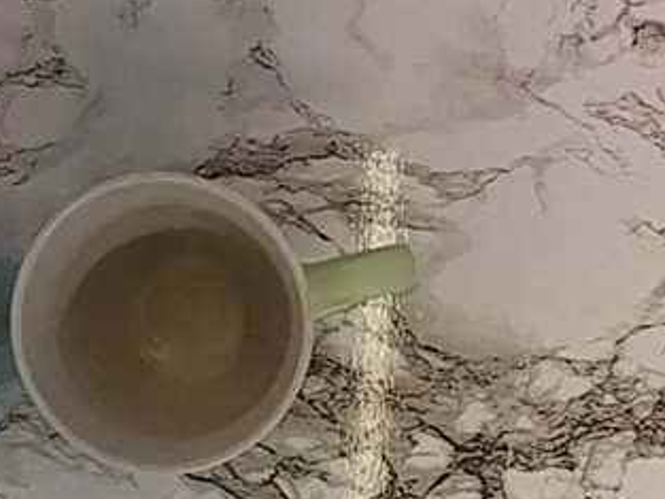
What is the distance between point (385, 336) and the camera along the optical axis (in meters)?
0.291

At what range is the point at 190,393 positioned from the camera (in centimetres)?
27.0

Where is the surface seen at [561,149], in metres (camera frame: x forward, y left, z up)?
(0.305, -0.102, 0.043)

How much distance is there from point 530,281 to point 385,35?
0.403ft

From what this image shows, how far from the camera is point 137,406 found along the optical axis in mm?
235

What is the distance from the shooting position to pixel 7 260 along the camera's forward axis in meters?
0.245

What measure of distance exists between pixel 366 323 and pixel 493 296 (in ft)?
0.181

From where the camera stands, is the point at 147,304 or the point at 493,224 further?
the point at 493,224

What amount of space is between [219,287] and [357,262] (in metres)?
0.089

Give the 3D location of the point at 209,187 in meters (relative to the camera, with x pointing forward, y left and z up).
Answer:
(0.188, 0.033, 0.016)

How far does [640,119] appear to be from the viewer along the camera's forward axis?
0.310 metres

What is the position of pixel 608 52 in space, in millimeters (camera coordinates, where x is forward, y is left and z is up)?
(311, -130, 91)

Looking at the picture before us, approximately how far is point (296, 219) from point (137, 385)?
9.2 cm

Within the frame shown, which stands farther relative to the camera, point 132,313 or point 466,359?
point 466,359

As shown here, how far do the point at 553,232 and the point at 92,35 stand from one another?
218 millimetres

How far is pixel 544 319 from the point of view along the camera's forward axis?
0.979ft

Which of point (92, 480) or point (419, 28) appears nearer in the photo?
point (92, 480)

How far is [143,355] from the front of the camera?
274mm

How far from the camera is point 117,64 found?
289 mm

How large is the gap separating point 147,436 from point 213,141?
13.2cm

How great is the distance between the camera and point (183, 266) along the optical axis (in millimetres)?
275
